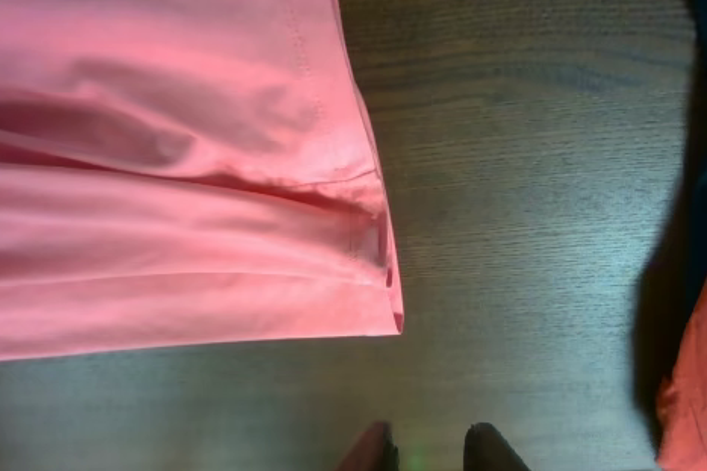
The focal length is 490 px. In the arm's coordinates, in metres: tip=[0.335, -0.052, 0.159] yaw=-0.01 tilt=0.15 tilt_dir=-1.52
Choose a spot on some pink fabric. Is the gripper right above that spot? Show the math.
Pink fabric: at (167, 202)
Spot straight below the gripper: (426, 148)
Gap right in the picture ~ -0.134 m
Gap up in the picture ~ -0.028 m
Picture right, in the arm's axes = (cos(yaw), sin(yaw)) = (cos(-0.01), sin(-0.01)) = (1.000, -0.010)
Picture up, in the arm's axes = (-sin(yaw), cos(yaw)) = (0.010, 1.000)
Move = gap right * picture right + gap up * picture up = -0.134 * (1.000, -0.010) + (-0.028) * (0.010, 1.000) = (-0.134, -0.027) m
New position = tip + move = (0.335, -0.052) + (-0.134, -0.027) = (0.201, -0.079) m
Distance to move = sqrt((-0.134)**2 + (-0.027)**2) = 0.137 m
Lined up (within 0.02 m)? 0.137 >= 0.02, so no
